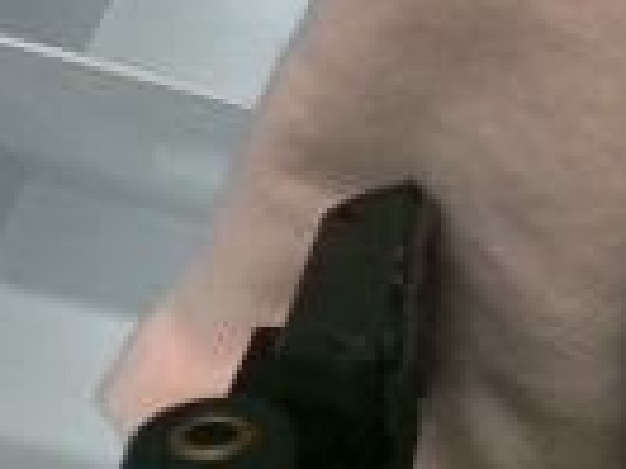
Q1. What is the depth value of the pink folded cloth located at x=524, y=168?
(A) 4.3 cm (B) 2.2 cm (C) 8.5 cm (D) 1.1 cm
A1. C

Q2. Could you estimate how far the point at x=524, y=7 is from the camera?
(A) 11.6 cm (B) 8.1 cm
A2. B

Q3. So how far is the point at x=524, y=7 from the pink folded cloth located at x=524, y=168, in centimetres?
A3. 1.3 cm

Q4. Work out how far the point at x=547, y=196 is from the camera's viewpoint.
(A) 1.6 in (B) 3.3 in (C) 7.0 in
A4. B

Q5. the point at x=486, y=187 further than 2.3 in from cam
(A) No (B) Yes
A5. B

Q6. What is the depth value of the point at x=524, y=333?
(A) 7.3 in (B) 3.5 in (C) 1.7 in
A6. B

